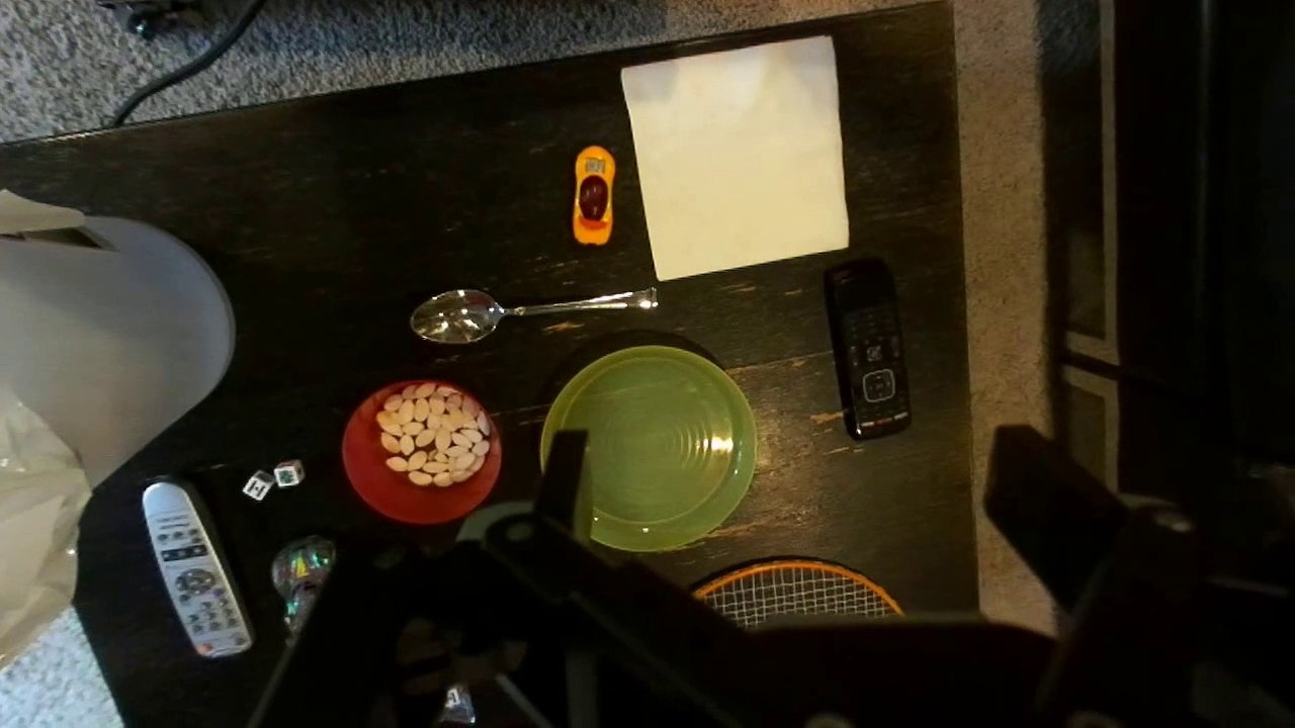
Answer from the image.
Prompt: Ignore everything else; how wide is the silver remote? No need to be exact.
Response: 2 inches

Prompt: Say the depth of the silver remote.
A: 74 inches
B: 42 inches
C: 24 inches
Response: C: 24 inches

